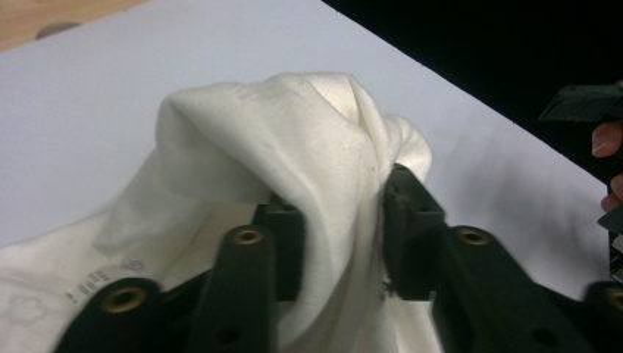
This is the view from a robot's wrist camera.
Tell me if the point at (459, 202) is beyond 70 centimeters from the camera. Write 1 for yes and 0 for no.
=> 0
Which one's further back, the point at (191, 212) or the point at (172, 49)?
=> the point at (172, 49)
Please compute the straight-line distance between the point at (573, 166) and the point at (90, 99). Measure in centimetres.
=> 48.7 centimeters
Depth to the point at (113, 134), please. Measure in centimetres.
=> 22.1 centimeters
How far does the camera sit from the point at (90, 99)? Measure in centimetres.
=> 23.1 centimeters
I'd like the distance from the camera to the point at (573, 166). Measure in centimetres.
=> 36.5 centimeters
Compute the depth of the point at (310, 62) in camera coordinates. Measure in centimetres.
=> 33.0 centimeters
